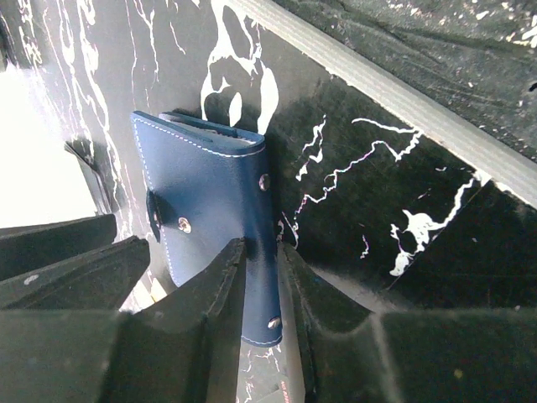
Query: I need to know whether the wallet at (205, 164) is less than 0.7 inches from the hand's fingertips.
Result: no
